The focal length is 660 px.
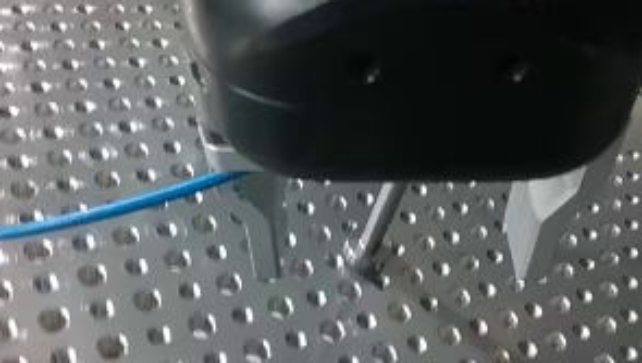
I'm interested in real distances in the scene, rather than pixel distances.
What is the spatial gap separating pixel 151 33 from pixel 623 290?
24.7 cm

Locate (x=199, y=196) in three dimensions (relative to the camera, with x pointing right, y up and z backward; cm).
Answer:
(-4.7, -0.6, -25.9)

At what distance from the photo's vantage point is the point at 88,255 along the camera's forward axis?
0.228m

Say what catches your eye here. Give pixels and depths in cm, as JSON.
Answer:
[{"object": "thin post", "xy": [375, 231], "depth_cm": 24.4}]

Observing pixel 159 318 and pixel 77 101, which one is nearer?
pixel 159 318

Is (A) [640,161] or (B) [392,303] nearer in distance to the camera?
(B) [392,303]

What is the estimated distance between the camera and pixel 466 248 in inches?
10.75

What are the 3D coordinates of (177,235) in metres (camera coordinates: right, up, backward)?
(-0.052, -0.020, -0.243)

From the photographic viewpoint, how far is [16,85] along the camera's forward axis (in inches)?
11.01

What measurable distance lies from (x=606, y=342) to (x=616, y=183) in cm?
10.6

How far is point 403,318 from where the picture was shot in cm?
24.1

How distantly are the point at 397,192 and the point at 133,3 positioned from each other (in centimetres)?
18.6

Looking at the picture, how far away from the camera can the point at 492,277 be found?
0.870 ft

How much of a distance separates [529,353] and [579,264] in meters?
0.059

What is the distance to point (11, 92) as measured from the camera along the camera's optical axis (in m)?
0.277

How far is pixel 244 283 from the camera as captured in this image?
23.5 cm

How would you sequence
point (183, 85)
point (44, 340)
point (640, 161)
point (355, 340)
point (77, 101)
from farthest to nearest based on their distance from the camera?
point (640, 161)
point (183, 85)
point (77, 101)
point (355, 340)
point (44, 340)

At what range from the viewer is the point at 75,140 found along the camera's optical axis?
0.869ft
